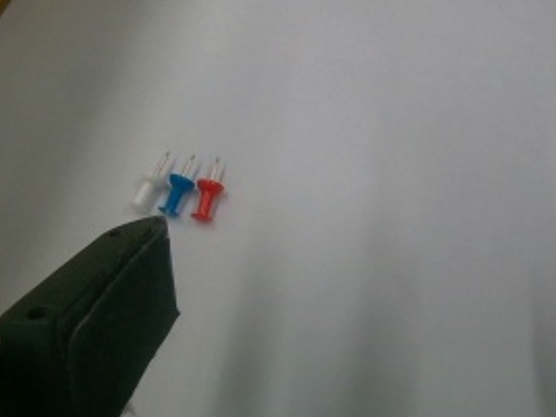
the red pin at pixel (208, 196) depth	15.3cm
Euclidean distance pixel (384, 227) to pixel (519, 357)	5.7cm
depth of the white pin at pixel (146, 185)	15.5cm
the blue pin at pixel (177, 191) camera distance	15.3cm
